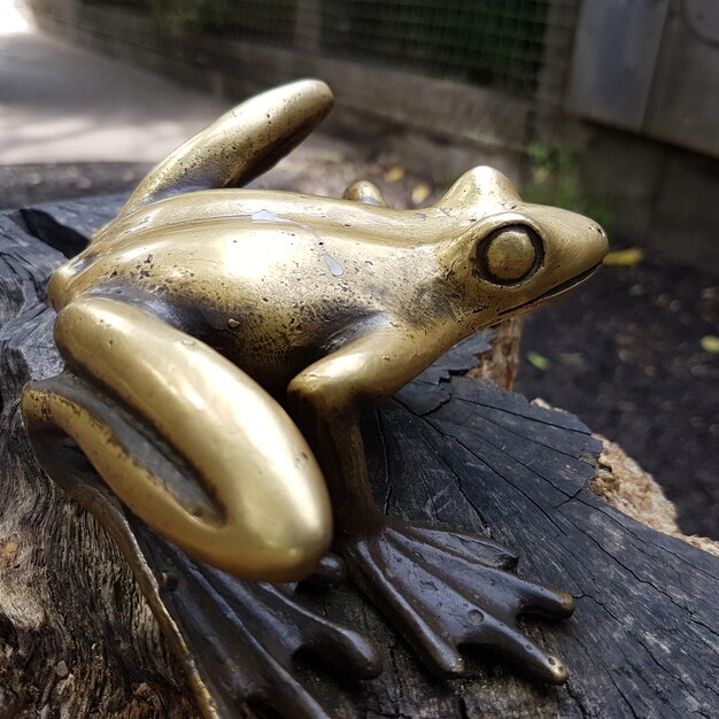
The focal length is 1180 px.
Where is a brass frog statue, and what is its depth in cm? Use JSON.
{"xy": [298, 365], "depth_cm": 37.3}
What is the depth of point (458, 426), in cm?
45.3
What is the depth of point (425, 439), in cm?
44.0
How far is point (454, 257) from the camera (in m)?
0.379
